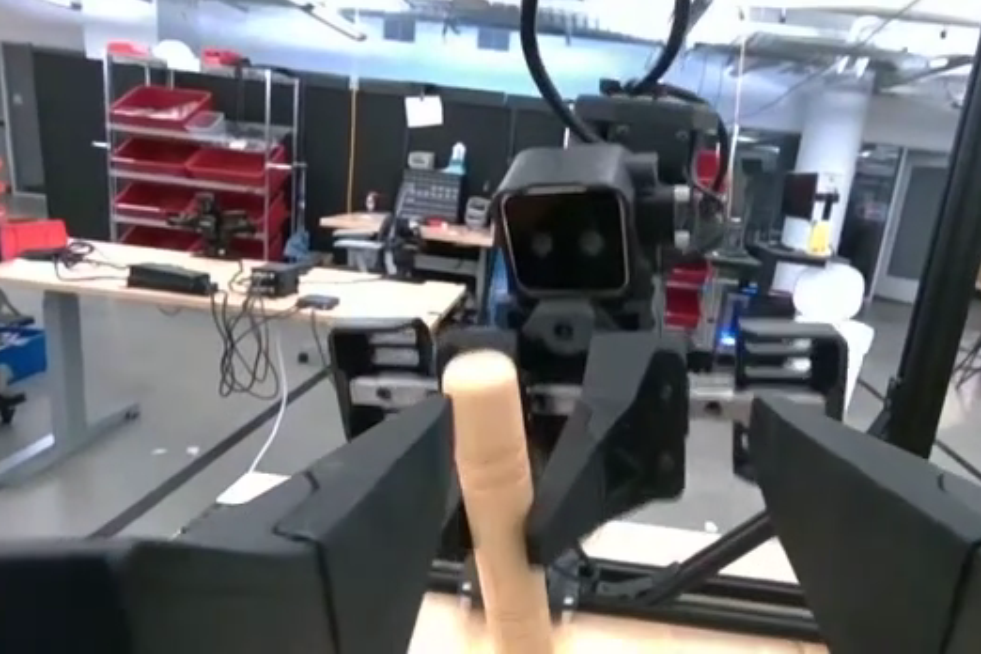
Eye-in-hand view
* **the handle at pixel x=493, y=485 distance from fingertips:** 1.6 in
